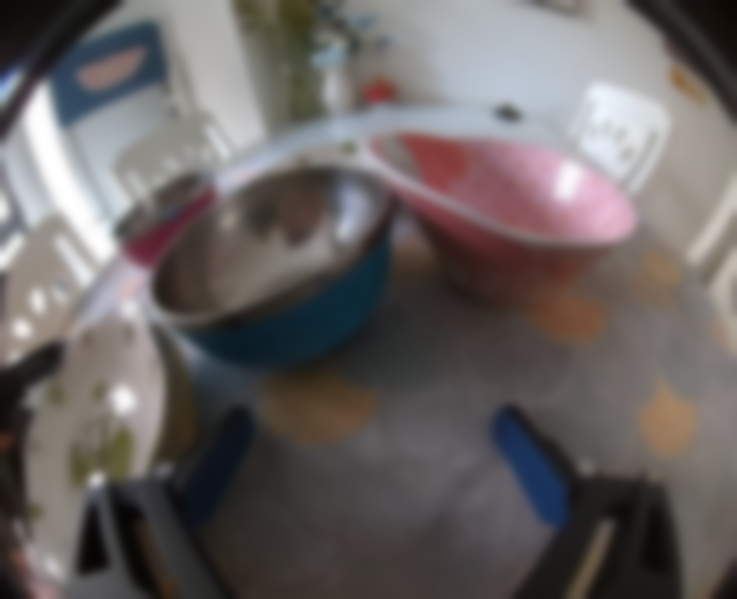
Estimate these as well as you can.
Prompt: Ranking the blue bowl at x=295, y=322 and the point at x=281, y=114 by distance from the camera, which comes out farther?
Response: the point at x=281, y=114

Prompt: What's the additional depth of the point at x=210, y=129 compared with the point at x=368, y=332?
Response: 41.4 cm

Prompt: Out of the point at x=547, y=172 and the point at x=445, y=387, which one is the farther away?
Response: the point at x=547, y=172

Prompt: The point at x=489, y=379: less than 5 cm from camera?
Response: nope

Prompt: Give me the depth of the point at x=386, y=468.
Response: 10.2 cm

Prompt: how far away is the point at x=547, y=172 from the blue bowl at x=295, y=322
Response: 18.3 cm

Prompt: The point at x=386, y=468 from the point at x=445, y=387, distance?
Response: 4.3 cm

